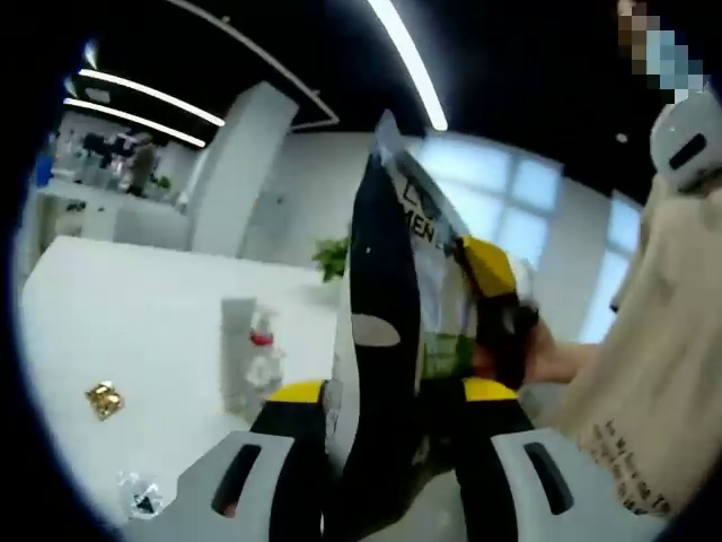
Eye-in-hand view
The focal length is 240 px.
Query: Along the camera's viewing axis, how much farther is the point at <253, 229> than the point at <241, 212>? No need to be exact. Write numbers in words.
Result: Sixty-six centimetres.
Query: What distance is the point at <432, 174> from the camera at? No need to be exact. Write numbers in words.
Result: Two hundred forty-one centimetres.
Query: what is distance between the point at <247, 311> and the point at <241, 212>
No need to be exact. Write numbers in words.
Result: Two hundred eighty-nine centimetres.
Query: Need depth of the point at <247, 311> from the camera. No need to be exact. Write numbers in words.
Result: Twenty-eight centimetres.
